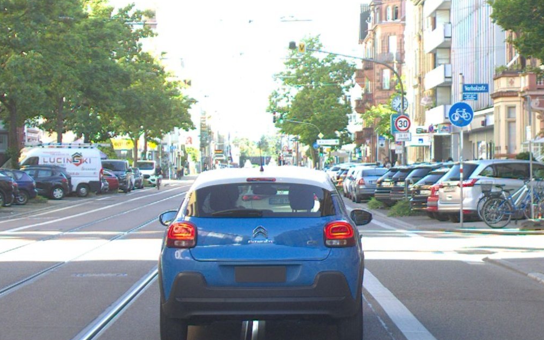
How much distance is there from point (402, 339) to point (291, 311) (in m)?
1.78

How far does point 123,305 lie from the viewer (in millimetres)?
19509

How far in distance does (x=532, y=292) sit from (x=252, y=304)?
26.8ft

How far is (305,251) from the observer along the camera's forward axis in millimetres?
14601

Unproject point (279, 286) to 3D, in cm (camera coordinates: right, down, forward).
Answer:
(6, 91, 1452)

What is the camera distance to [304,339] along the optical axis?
1591 centimetres

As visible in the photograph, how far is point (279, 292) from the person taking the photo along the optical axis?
47.6ft

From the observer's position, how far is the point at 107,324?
58.0 ft

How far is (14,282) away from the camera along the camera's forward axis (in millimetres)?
24032

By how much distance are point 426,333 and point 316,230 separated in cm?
231

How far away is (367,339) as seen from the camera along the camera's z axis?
14817mm

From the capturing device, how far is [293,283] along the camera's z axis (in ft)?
47.5

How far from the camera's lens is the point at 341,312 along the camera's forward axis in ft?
47.7

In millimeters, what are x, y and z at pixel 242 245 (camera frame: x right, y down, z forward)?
(-234, 595, 14650)

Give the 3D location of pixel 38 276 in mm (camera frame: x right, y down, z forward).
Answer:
(-3153, 1435, 25056)

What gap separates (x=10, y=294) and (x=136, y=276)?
121 inches
